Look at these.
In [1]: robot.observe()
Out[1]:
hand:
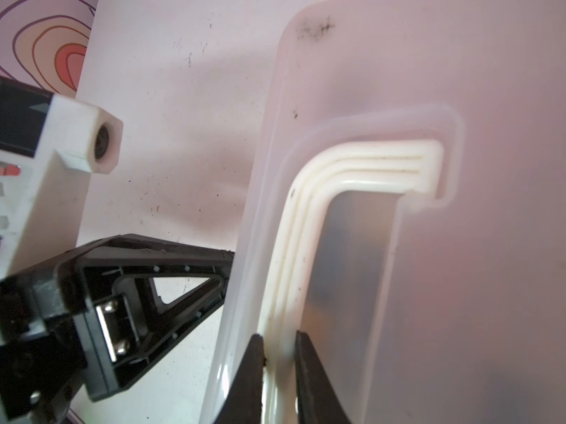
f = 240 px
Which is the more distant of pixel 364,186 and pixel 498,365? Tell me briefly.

Pixel 498,365 is farther.

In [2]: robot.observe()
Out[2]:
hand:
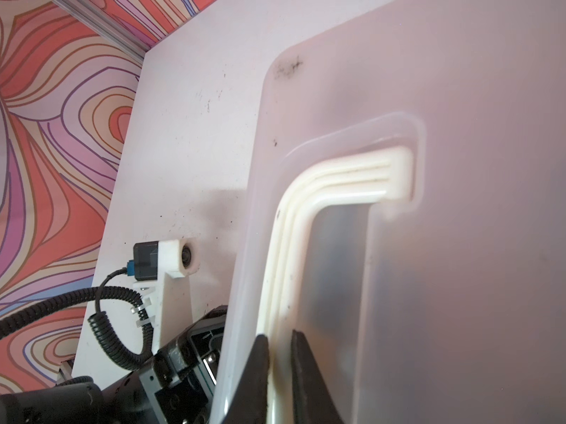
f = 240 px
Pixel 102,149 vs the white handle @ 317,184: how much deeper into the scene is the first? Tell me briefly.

Something like 47.0 centimetres.

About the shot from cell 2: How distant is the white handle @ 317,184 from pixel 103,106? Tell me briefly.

The distance is about 69.0 centimetres.

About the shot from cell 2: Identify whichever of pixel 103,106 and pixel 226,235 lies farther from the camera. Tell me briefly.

Pixel 103,106.

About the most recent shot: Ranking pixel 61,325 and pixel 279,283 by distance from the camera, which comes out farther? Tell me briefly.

The farther one is pixel 61,325.

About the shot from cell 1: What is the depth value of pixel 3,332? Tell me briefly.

About 8.5 centimetres from the camera.

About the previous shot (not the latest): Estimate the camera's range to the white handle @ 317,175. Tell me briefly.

Its depth is about 9.9 centimetres.

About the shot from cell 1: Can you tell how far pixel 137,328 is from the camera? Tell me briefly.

Close to 12.1 centimetres.

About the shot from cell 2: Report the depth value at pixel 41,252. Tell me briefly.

Its depth is about 48.2 centimetres.

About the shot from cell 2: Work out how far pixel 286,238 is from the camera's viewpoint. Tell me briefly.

That's 9.8 centimetres.

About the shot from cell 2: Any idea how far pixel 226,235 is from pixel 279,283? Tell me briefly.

About 21.1 centimetres.

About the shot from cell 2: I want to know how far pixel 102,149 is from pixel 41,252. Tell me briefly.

It comes to 24.6 centimetres.

